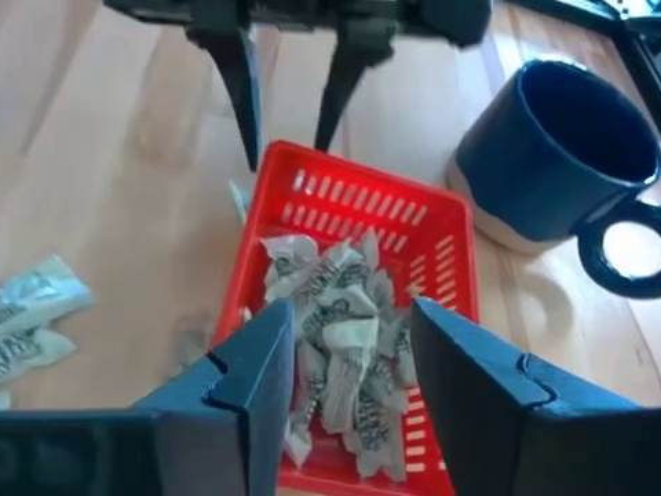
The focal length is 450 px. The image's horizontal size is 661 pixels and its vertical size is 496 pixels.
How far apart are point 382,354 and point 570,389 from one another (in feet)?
0.534

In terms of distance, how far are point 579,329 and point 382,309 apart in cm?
15.1

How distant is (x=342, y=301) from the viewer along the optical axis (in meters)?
0.232

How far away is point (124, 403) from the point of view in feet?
0.639

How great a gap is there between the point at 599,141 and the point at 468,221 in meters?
0.144

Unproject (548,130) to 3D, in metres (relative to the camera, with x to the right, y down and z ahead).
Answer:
(0.156, -0.084, 0.322)

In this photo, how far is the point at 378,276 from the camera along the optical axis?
252mm

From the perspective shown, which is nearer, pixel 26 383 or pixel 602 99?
pixel 26 383

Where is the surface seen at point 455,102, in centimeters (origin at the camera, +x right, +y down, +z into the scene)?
(10.5, -12.3, 38.2)

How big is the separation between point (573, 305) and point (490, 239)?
2.79 inches

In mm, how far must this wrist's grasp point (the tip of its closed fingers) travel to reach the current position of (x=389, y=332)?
125

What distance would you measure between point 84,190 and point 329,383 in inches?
6.48

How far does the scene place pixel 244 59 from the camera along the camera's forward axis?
0.219 m

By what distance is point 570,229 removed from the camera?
288 mm

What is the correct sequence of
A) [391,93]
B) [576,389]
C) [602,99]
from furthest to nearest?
[391,93] > [602,99] > [576,389]

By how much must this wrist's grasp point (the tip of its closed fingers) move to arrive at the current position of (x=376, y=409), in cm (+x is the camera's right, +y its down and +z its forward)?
(1.4, 5.9, 10.5)

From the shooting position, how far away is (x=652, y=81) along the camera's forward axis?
1.598ft

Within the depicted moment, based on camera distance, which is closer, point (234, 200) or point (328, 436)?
point (328, 436)

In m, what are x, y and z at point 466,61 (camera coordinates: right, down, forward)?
(0.126, -0.174, 0.420)

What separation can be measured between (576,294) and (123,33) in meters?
0.362

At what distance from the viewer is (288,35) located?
14.11 inches

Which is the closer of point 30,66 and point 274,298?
point 274,298

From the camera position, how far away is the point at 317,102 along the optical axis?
1.082 feet

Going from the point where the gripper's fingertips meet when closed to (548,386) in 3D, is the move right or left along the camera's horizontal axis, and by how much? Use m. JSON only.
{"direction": "right", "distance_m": 0.024}

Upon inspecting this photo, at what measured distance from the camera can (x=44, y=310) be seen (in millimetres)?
196

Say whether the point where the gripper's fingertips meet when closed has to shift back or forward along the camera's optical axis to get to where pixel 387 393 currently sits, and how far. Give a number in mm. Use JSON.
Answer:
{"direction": "forward", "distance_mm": 105}

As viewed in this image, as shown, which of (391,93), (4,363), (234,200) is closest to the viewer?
(4,363)
